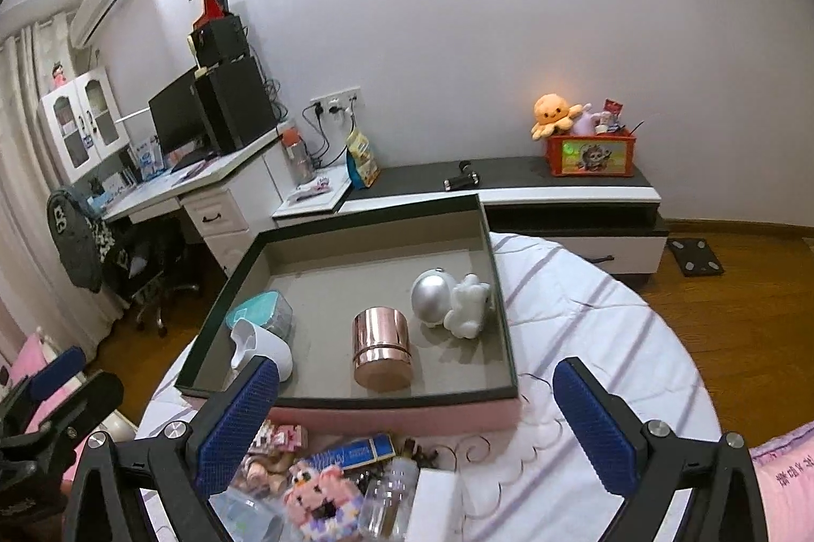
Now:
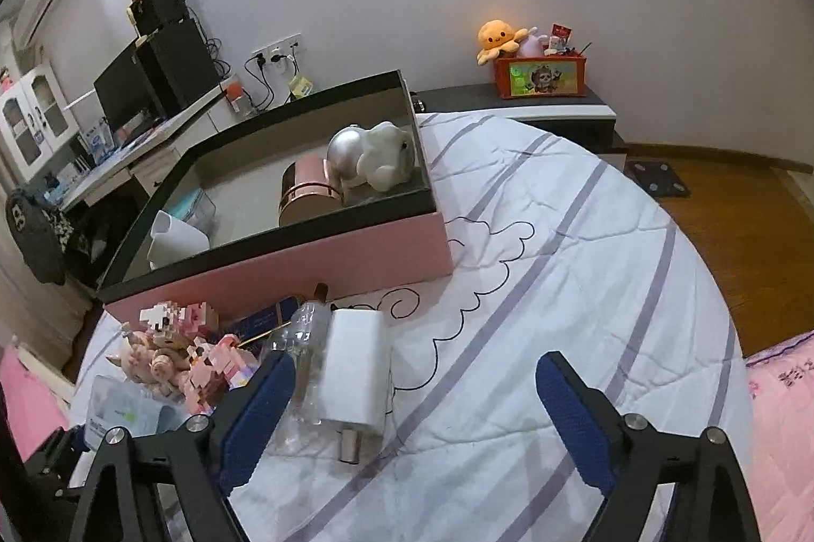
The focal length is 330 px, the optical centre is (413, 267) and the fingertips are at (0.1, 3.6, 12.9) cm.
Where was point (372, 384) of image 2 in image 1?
[446, 525]
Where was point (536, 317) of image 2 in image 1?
[576, 471]
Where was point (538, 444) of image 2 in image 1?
out of view
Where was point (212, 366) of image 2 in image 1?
[323, 494]
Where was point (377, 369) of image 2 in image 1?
[451, 515]
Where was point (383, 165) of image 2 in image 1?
[468, 321]
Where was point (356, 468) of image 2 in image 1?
out of view
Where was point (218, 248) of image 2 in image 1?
[314, 398]
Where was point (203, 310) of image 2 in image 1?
[299, 433]
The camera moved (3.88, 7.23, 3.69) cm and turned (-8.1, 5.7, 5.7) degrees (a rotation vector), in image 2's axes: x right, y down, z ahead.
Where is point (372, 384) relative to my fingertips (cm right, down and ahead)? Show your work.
Match in image 1: (446, 525)
Lens distortion: too large to triangulate
Depth ≈ 12.5 cm
Right of the camera ≈ -1.7 cm
Down from the camera ≈ 4.7 cm
Offset = (right, down, depth) - fingertips = (-1.7, 4.7, 12.5) - (0.1, 3.6, 12.9) = (-1.8, 1.1, -0.4) cm
Would closing now pinch that exact spot? yes
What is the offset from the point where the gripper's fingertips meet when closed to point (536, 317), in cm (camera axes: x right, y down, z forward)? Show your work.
Match in image 1: (576, 471)
Lens distortion: too large to triangulate
Depth ≈ 15.5 cm
Right of the camera ≈ 6.1 cm
Down from the camera ≈ 2.5 cm
Offset = (right, down, depth) - fingertips = (6.1, 2.5, 15.5) - (0.1, 3.6, 12.9) = (6.0, -1.1, 2.6) cm
Would closing now pinch that exact spot? no
